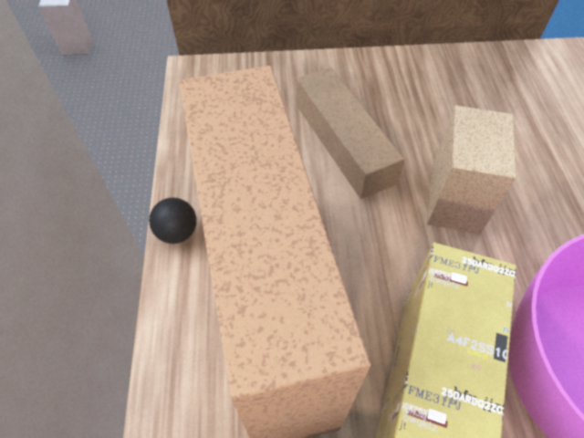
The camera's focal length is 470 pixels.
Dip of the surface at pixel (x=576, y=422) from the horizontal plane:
87°
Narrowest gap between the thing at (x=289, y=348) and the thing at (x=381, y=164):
72 millimeters
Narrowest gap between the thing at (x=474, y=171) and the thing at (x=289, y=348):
126 millimeters
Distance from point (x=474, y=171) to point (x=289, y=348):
225 millimeters
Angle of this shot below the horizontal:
57°
